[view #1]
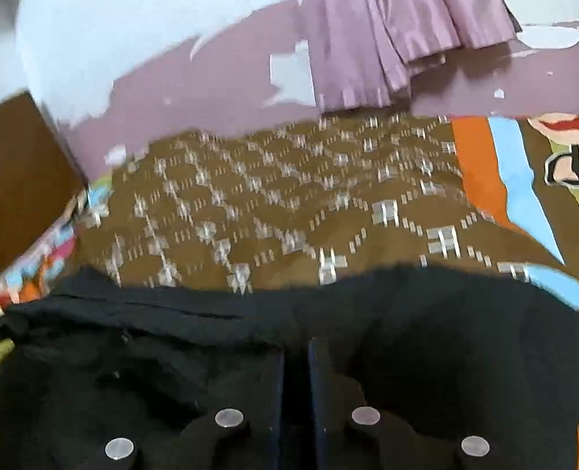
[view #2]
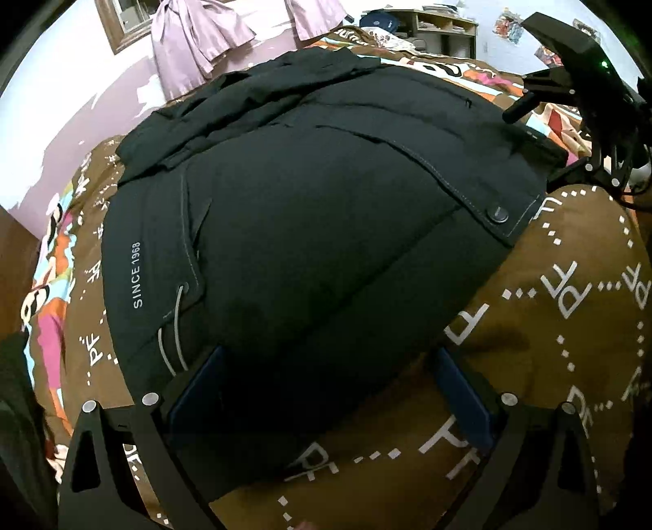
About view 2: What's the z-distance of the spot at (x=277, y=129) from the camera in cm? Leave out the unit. 20.8
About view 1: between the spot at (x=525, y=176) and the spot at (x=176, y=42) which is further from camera spot at (x=176, y=42)
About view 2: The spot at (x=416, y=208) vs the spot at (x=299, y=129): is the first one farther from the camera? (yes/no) no
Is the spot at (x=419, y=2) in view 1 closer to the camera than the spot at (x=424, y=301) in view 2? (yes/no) no
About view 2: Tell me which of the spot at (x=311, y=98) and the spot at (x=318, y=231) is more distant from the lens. spot at (x=311, y=98)
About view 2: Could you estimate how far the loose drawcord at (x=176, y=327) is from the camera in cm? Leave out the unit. 10.2
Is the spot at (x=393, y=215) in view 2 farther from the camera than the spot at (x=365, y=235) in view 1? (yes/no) no
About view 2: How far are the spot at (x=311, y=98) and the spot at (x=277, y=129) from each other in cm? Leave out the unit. 13.9
